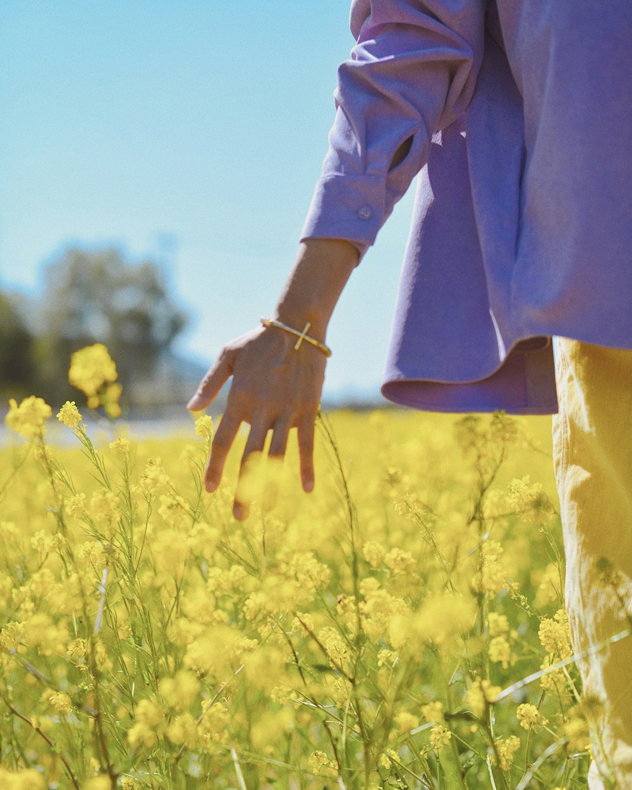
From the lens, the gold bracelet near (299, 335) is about 1163 mm away.
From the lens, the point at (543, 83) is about 1175 mm away.
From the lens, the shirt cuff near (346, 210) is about 1213 mm away.
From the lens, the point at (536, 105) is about 1187 mm away.
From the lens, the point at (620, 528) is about 1173 mm away.
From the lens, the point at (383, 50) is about 1265 mm away.
